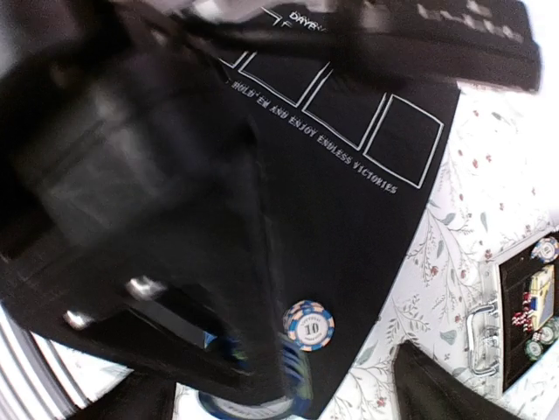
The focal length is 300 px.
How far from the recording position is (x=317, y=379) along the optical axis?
0.813 ft

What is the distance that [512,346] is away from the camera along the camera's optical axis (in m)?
0.31

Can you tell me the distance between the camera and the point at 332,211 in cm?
27.7

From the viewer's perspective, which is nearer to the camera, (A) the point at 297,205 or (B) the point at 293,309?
(B) the point at 293,309

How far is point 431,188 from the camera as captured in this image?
0.30 m

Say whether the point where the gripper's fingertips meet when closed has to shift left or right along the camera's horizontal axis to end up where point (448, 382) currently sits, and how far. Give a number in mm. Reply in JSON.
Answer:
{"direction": "right", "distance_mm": 44}

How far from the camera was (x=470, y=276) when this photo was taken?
0.32 m

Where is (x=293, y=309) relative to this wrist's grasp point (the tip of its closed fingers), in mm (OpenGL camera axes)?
(10, -36, -156)

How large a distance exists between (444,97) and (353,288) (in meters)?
0.27

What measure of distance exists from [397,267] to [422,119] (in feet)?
0.57

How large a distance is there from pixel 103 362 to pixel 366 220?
281mm

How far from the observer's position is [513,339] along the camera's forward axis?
316 millimetres

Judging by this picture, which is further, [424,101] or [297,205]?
[424,101]

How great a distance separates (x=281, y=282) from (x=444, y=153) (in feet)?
0.77

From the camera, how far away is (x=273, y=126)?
0.28 m

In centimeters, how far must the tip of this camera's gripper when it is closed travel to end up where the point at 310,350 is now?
16.0

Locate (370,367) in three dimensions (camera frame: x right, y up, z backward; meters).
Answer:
(0.093, -0.165, -0.268)

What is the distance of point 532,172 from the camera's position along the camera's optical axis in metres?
0.40

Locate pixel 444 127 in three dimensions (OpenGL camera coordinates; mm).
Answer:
(197, 98, -314)

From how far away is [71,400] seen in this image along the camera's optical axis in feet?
0.63

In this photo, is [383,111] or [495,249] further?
[495,249]

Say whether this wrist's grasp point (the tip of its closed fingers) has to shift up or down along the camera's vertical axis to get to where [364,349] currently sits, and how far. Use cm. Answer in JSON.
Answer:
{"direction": "down", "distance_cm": 9.0}

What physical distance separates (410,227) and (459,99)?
232 mm

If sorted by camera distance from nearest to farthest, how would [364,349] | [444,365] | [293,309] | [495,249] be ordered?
1. [293,309]
2. [364,349]
3. [444,365]
4. [495,249]

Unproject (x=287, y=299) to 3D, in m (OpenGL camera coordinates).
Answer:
(0.006, -0.081, -0.256)

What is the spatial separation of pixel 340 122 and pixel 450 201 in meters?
0.17

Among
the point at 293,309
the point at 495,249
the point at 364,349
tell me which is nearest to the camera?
the point at 293,309
